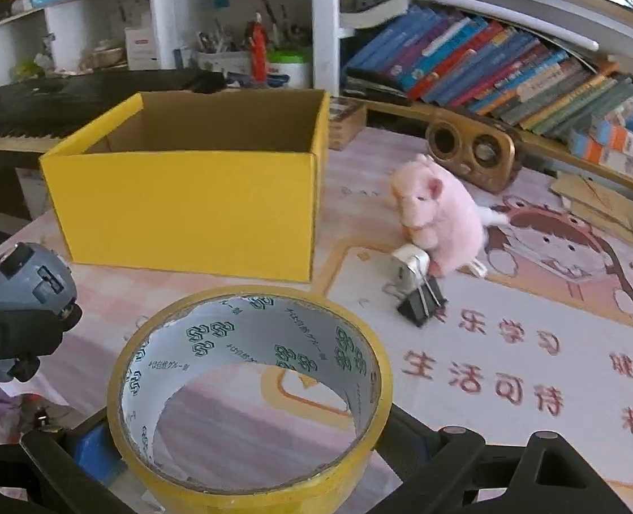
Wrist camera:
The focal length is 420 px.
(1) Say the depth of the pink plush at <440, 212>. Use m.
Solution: ~0.350m
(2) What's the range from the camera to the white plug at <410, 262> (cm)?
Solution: ~35.1cm
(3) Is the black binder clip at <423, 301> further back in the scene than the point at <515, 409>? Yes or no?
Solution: Yes
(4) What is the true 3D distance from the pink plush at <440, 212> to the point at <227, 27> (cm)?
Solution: ~86.5cm
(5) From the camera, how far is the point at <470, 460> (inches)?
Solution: ~2.8in
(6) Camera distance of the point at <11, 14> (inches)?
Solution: ~37.6in
